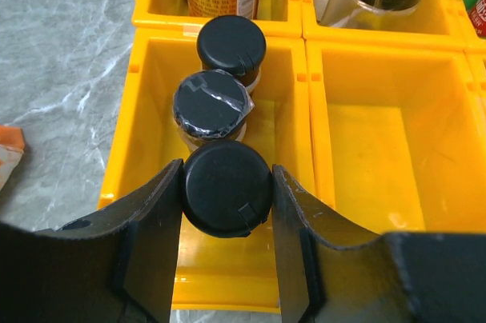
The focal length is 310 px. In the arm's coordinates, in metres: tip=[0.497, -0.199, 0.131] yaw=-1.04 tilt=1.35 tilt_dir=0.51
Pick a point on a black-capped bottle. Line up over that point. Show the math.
Black-capped bottle: at (226, 184)
Going straight down, the gripper lands at: (230, 170)
Offset right in the image ≈ -0.002 m
Offset up in the image ≈ -0.012 m
Image right, in the arm's axes = (cos(yaw), sin(yaw)) = (cos(-1.04), sin(-1.04)) = (0.506, -0.862)
Image up, in the arm's axes = (-sin(yaw), cos(yaw)) = (0.862, 0.506)
Move = offset right * image right + offset up * image up = -0.002 * (0.506, -0.862) + (-0.012) * (0.862, 0.506) = (-0.011, -0.004) m
New position = tip + move = (0.497, -0.199) + (-0.011, -0.004) = (0.486, -0.203) m
Length of the move = sqrt((-0.011)^2 + (-0.004)^2) = 0.012 m
Lined up to begin with (within 0.02 m)? 0.012 < 0.02, so yes
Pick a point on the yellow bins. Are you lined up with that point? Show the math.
Yellow bins: at (387, 139)
Going straight down, the gripper lands at: (230, 170)
Offset right in the image ≈ 0.144 m
Offset up in the image ≈ 0.072 m
Image right, in the arm's axes = (cos(yaw), sin(yaw)) = (cos(-1.04), sin(-1.04)) = (0.506, -0.862)
Image up, in the arm's axes = (-sin(yaw), cos(yaw)) = (0.862, 0.506)
Move = offset right * image right + offset up * image up = 0.144 * (0.506, -0.862) + 0.072 * (0.862, 0.506) = (0.135, -0.088) m
New position = tip + move = (0.497, -0.199) + (0.135, -0.088) = (0.632, -0.287) m
Length of the move = sqrt(0.135^2 + (-0.088)^2) = 0.161 m
Lined up (within 0.02 m)? 0.161 >= 0.02, so no
